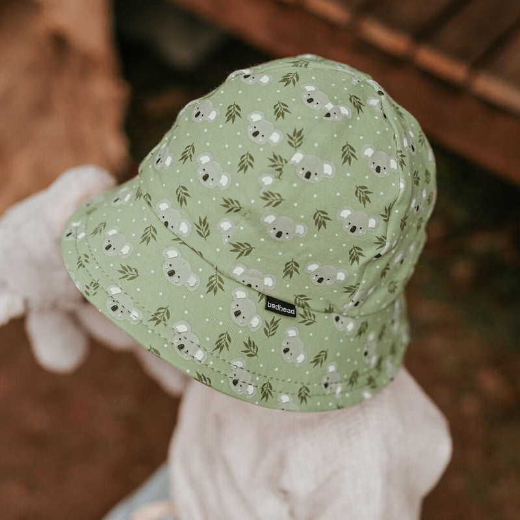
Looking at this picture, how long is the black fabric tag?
0.8 in

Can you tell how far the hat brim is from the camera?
21.8 in

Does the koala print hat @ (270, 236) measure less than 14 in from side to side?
yes

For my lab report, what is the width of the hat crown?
6.3 in

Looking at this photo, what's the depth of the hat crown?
20.5 in

